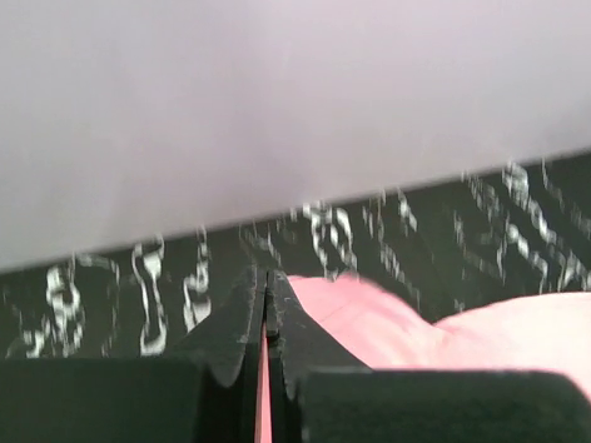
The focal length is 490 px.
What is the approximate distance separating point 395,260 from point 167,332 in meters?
0.209

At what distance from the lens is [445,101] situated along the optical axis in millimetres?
386

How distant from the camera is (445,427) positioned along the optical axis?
3.2cm

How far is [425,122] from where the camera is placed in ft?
1.320

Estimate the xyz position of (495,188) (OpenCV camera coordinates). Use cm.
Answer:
(20.4, -3.4, 50.7)

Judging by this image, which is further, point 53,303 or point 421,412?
point 53,303

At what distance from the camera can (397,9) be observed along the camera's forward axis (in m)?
0.288

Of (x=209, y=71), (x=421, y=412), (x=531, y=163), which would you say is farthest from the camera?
(x=531, y=163)

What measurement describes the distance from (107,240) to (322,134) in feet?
0.657

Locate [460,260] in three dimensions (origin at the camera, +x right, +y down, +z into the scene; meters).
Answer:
(0.151, 0.036, 0.457)

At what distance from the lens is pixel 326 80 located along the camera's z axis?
32.2cm

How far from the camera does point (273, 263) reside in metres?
0.429

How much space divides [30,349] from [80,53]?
9.43 inches

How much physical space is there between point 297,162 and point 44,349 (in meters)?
0.245

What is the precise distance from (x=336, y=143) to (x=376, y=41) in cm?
9.9

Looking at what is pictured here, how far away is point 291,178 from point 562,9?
0.227 m

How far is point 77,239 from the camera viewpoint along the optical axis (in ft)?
1.276

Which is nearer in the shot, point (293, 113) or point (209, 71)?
point (209, 71)

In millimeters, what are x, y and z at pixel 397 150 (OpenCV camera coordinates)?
(88, -61, 428)

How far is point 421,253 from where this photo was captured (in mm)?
455

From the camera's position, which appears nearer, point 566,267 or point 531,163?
point 566,267

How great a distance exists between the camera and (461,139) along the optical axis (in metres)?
0.446

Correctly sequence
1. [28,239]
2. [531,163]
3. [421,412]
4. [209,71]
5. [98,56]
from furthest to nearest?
[531,163] → [28,239] → [209,71] → [98,56] → [421,412]
